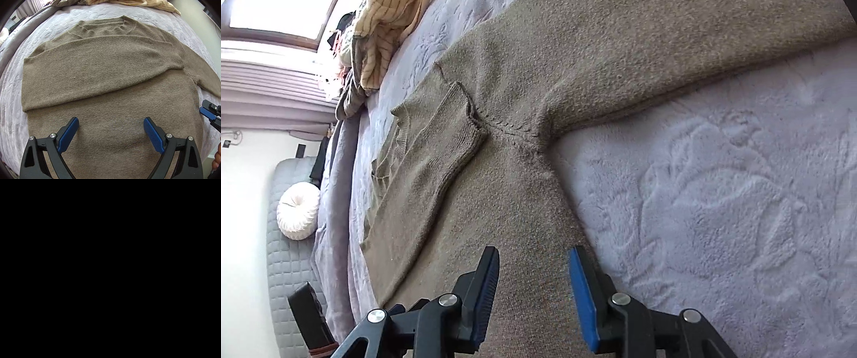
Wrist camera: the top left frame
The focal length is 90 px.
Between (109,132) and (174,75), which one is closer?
(109,132)

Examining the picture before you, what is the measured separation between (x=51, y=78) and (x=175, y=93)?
0.799 feet

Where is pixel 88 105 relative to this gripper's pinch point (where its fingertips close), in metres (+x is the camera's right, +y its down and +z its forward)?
(-0.036, -0.017, 0.001)

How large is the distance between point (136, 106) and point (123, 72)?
2.33 inches

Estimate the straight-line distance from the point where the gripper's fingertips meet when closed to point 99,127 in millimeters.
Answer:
25

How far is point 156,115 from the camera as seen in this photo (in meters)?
0.118

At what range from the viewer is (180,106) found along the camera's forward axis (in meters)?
0.123

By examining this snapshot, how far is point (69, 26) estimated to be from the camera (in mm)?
179

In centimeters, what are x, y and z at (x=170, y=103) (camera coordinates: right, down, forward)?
(10.4, 1.6, 12.4)

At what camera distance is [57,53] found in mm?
149

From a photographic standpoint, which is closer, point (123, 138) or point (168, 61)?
point (123, 138)

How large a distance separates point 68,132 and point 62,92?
3.18 inches

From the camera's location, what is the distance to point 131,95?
0.134 metres

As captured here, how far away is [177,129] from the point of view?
0.109 m

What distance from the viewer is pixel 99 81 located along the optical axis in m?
0.138

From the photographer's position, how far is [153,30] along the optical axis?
0.585ft

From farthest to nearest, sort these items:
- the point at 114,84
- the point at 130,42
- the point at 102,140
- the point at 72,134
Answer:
1. the point at 130,42
2. the point at 114,84
3. the point at 102,140
4. the point at 72,134

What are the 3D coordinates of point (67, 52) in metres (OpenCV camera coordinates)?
(-0.094, -0.089, 0.150)

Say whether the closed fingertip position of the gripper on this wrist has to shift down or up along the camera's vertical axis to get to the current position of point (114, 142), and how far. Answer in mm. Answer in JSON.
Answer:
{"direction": "down", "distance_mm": 38}

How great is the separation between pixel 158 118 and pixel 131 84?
0.072 meters

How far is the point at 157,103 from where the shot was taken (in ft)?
0.410

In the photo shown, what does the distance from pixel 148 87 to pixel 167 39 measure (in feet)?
0.654

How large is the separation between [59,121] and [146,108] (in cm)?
14.4

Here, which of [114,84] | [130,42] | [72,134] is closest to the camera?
[72,134]

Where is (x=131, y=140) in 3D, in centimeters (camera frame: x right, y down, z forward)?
(3.1, 6.9, 11.3)

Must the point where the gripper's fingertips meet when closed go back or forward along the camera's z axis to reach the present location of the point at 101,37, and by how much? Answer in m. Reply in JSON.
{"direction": "forward", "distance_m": 0.028}

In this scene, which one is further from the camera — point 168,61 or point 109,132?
point 168,61
